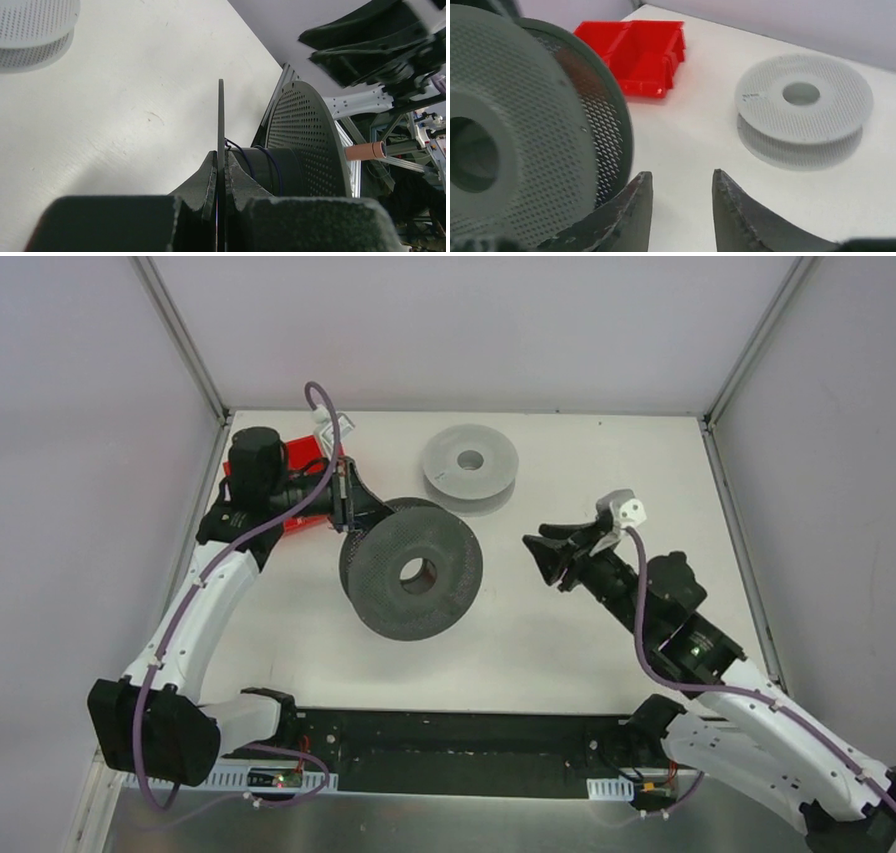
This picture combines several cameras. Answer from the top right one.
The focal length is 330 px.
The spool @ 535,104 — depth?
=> 20.7 centimeters
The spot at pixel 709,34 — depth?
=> 77.6 centimeters
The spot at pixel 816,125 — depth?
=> 44.5 centimeters
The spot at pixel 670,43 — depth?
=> 63.1 centimeters
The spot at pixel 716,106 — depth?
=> 60.4 centimeters
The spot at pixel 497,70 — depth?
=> 20.8 centimeters
